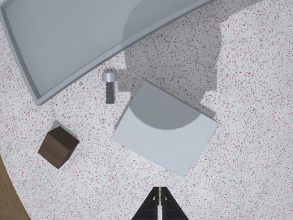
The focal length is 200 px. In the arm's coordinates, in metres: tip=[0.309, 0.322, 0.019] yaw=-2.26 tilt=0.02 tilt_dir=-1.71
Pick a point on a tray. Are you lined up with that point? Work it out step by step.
Tray: pixel (102, 1)
Spot straight below the gripper: (158, 145)
Offset right in the image ≈ -0.076 m
Offset up in the image ≈ 0.189 m
Image right, in the arm's axes = (cos(yaw), sin(yaw)) = (cos(-2.26), sin(-2.26)) = (-0.636, -0.772)
Image up, in the arm's axes = (-sin(yaw), cos(yaw)) = (0.772, -0.636)
Move = offset right * image right + offset up * image up = -0.076 * (-0.636, -0.772) + 0.189 * (0.772, -0.636) = (0.194, -0.062) m
Goal = tip + move = (0.309, 0.322) + (0.194, -0.062) = (0.503, 0.260) m
Length of the move = sqrt(0.194^2 + (-0.062)^2) = 0.204 m
Lined up (within 0.02 m)? 0.204 >= 0.02, so no
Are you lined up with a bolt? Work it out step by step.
Bolt: pixel (110, 90)
Spot straight below the gripper: (158, 145)
Offset right in the image ≈ -0.061 m
Offset up in the image ≈ 0.066 m
Image right, in the arm's axes = (cos(yaw), sin(yaw)) = (cos(-2.26), sin(-2.26)) = (-0.636, -0.772)
Image up, in the arm's axes = (-sin(yaw), cos(yaw)) = (0.772, -0.636)
Move = offset right * image right + offset up * image up = -0.061 * (-0.636, -0.772) + 0.066 * (0.772, -0.636) = (0.090, 0.005) m
Goal = tip + move = (0.309, 0.322) + (0.090, 0.005) = (0.399, 0.327) m
Length of the move = sqrt(0.090^2 + 0.005^2) = 0.090 m
Lined up (within 0.02 m)? 0.090 >= 0.02, so no
